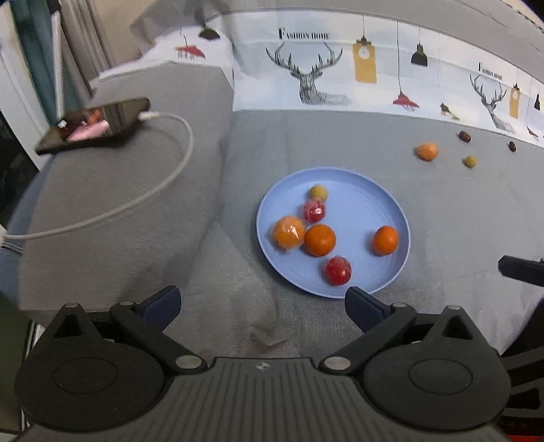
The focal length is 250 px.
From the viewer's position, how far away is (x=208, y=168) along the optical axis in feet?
0.89

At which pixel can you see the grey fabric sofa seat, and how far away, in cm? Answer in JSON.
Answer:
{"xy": [459, 221], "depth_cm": 31.7}

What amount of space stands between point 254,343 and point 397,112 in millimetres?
570

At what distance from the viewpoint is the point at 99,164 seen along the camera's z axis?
0.660 feet

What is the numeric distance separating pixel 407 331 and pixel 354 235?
0.24 meters

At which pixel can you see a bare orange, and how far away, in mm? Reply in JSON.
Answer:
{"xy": [320, 240], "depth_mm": 287}

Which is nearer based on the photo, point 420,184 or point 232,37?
point 420,184

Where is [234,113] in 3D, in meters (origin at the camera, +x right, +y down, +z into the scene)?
(-0.065, -0.243, 0.501)

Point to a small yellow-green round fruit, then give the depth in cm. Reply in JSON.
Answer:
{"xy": [319, 193], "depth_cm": 34.5}

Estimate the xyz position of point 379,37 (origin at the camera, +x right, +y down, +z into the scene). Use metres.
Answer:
(0.290, -0.481, 0.459)

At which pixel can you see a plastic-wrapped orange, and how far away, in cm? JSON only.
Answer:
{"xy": [288, 233], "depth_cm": 28.9}

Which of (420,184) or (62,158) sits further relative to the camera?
(420,184)

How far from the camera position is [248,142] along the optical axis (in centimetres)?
44.1

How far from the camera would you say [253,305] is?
24.5cm

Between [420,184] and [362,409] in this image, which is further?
[420,184]

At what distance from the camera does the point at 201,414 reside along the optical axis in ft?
0.13

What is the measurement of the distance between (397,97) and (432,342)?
65.4 cm

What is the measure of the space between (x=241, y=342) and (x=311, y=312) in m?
0.09

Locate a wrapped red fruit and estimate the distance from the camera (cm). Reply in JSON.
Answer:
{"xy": [313, 211], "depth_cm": 31.6}

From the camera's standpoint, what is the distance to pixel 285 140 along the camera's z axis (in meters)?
0.44

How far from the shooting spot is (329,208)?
340 mm

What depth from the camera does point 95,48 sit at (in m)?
0.54
